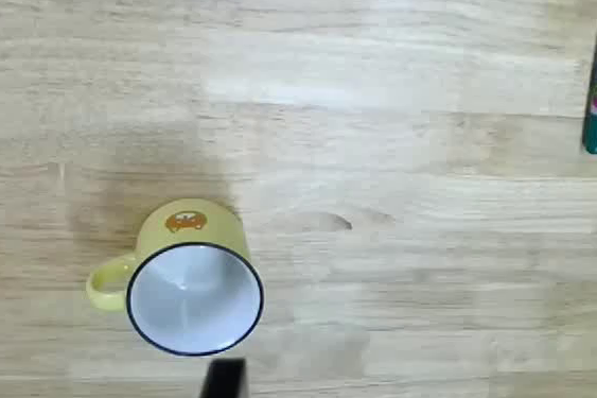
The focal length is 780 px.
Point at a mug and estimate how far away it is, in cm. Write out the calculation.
Location: (190, 299)
Opposite edges: (139, 333), (243, 231)
Span in pixels = √((243 − 139)² + (333 − 231)²) = 146 px
True span ≈ 10.5 cm
Distance = focal length × true span ÷ span in pixels = 780 × 10.5 ÷ 146 = 56.1 cm
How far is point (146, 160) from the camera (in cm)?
57.8
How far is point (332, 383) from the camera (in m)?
0.724
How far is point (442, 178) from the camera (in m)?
0.626
